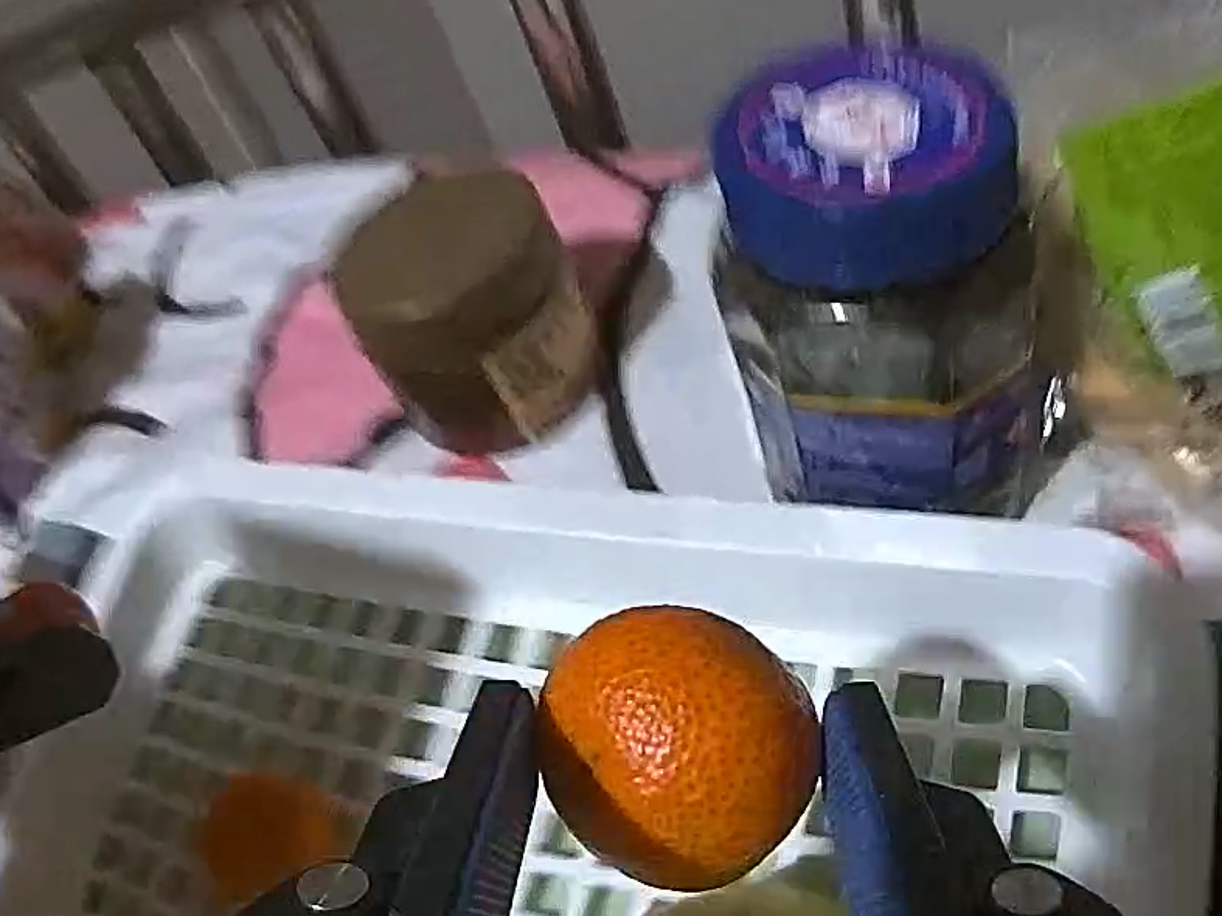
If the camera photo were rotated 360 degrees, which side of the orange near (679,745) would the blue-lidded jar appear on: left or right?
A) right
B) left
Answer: A) right
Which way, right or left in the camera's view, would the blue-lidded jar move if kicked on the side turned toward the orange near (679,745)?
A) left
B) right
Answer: B) right
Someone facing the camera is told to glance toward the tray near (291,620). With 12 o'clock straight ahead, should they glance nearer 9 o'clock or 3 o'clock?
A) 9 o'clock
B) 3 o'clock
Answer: B) 3 o'clock
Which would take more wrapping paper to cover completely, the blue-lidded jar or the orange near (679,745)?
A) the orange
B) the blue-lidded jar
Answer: B) the blue-lidded jar
